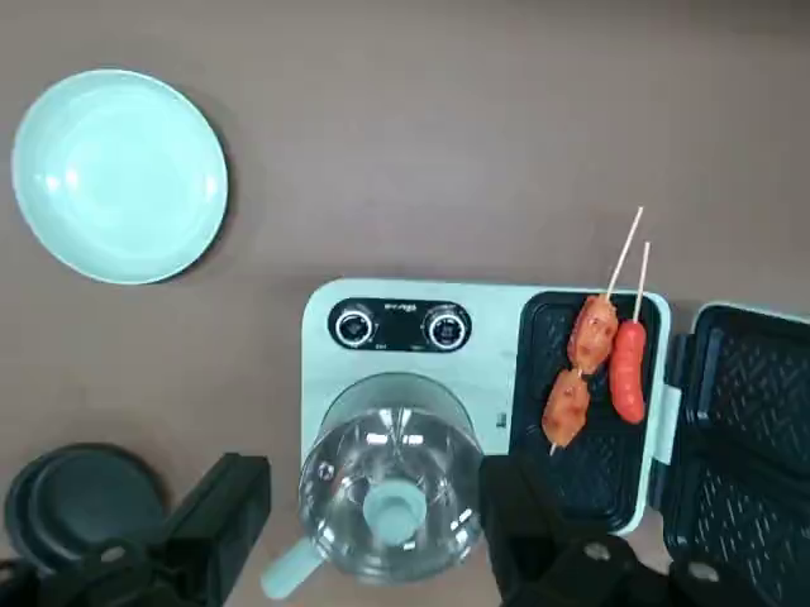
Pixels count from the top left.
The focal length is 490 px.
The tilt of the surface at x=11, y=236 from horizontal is 0 degrees.
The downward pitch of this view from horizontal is 81 degrees.
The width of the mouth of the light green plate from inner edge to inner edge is 19 centimetres.
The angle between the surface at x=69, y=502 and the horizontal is 2 degrees.
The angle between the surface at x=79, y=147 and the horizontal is 3 degrees.
